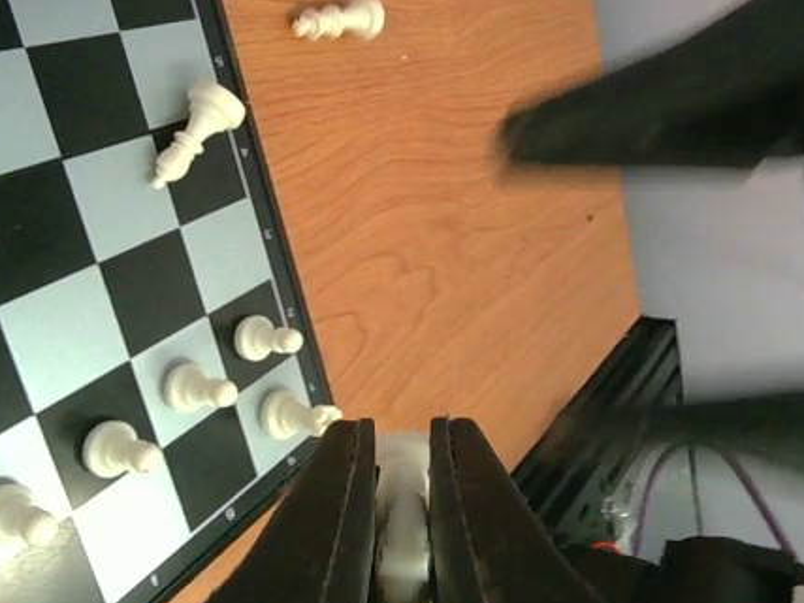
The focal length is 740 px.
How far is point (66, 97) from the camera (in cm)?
21.2
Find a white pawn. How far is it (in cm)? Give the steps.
Pixel: (219, 110)
Edge pixels: (156, 160), (230, 93)
Span in the image = sqrt((230 - 156)**2 + (160 - 93)**2) = 100 px
Real span ~ 3.2 cm
Distance = focal length * real span / span in the image = 740 * 3.2 / 100 = 23.7 cm
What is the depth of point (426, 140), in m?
0.387
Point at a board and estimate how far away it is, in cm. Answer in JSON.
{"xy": [10, 42], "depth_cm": 20.0}
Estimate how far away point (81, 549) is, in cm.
20.8
